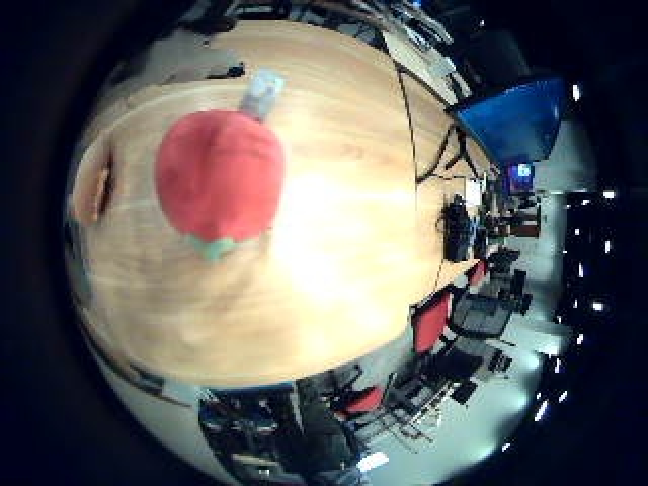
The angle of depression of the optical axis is 67 deg.
